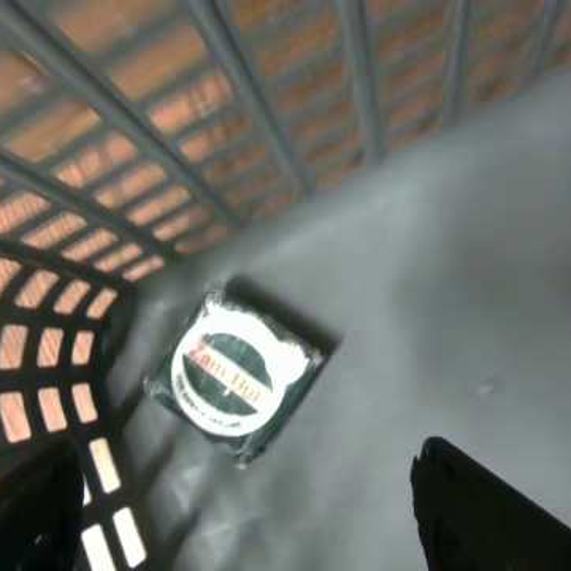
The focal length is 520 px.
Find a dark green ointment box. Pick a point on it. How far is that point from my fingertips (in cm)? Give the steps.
Where the fingertips would meet: at (238, 469), depth ≈ 9.5 cm
Dark green ointment box: at (230, 379), depth ≈ 24.2 cm
Ahead = object depth - fingertip depth = 24.2 - 9.5 = 14.7 cm
Right of the fingertips ≈ -0.5 cm
Down from the fingertips ≈ 1.0 cm
Straight-line distance = sqrt(ahead^2 + right^2 + down^2) = sqrt(14.7^2 + (-0.5)^2 + 1.0^2) = 14.7 cm
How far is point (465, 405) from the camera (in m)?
0.235
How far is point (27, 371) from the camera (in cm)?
22.9
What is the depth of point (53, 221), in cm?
18.8
